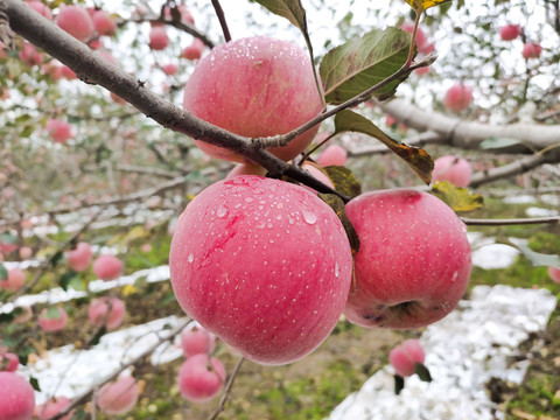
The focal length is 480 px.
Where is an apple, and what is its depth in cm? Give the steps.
Pixel: (263, 266)
Opposite edges: (200, 194), (323, 338)
Apparent size = sqrt((323 - 200)^2 + (338 - 194)^2) = 189 px
Actual size: about 8.4 cm
Distance = focal length * actual size / apparent size = 480 * 8.4 / 189 = 21.3 cm
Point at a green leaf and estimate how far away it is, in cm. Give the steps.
Pixel: (393, 145)
Opposite edges: (337, 113), (432, 169)
Apparent size = sqrt((432 - 337)^2 + (169 - 113)^2) = 110 px
Actual size: about 5.5 cm
Distance = focal length * actual size / apparent size = 480 * 5.5 / 110 = 24.0 cm
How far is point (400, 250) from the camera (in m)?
0.250
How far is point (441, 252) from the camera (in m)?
0.253
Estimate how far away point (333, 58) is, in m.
0.245
